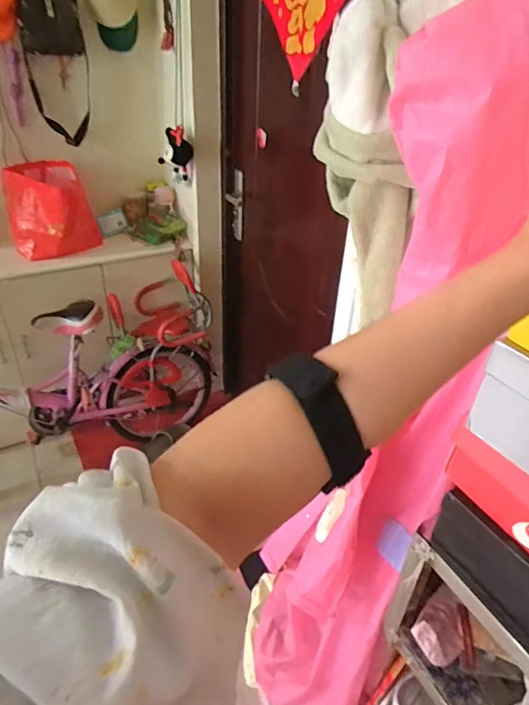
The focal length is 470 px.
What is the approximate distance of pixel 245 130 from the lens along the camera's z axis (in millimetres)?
1545

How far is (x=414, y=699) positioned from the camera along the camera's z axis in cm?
85.4

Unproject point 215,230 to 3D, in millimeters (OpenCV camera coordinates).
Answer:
(-188, -470, 1783)

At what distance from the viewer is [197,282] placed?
1.90 m

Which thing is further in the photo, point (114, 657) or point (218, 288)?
point (218, 288)

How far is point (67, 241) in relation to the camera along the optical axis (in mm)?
1658

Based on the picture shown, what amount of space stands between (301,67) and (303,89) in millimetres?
52

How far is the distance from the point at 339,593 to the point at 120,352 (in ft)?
4.10

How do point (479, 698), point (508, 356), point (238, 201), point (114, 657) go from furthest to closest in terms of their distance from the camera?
point (238, 201)
point (479, 698)
point (508, 356)
point (114, 657)

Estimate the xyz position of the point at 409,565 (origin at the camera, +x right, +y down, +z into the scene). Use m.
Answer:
(0.214, 0.313, 0.693)

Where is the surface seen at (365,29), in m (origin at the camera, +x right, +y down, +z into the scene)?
(0.142, -0.456, 0.644)

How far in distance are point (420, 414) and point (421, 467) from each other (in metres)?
0.09

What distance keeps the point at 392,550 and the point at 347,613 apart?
182mm

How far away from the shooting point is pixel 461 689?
687mm

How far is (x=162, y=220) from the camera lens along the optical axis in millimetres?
1852

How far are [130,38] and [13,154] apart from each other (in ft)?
1.90

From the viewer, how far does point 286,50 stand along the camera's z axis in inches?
47.76

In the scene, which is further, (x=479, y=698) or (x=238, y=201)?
(x=238, y=201)

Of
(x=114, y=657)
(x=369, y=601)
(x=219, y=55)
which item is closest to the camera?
(x=114, y=657)

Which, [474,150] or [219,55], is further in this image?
[219,55]

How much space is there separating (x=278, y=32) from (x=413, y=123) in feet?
2.99

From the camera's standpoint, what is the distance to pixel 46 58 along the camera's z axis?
4.903 feet

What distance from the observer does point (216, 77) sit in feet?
4.84
